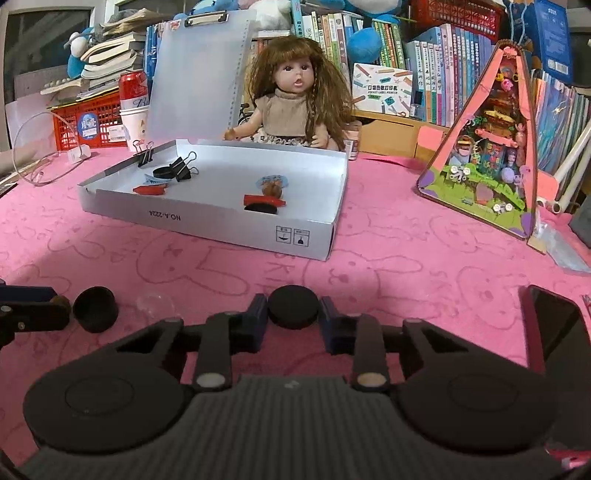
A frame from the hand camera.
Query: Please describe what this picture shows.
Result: A black gripper is positioned over a table with a pink patterned cloth, facing an open white box of small items, with a long-haired doll, a colourful toy playset and rows of books behind it.
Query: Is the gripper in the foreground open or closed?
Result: Mostly closed, around a round black object
Query: How far is the black disc at (293, 307) from where the picture was taken? (in cm) Just the number.
Result: 16.7
Query: in the picture how much farther away the surface at (159, 77) is than the surface at (493, 332)
(in cm) Just the number.
Result: 31.9
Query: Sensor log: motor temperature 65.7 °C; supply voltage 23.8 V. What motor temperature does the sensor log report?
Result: 65.7 °C
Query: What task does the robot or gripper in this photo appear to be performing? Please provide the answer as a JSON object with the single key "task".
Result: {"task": "picking up small items from the table and placing them in the open white box"}
